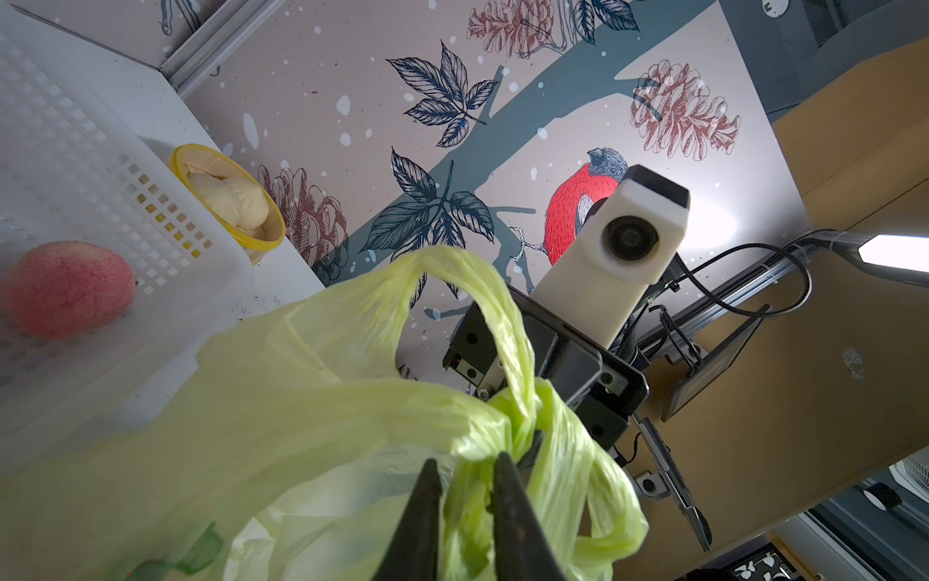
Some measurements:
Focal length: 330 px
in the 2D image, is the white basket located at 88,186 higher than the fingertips Yes.
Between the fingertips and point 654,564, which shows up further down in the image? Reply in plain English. Point 654,564 is further down in the image.
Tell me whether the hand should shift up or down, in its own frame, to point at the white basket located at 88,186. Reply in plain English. Shift up.
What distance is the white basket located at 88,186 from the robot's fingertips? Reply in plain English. About 42.0 cm straight-line.
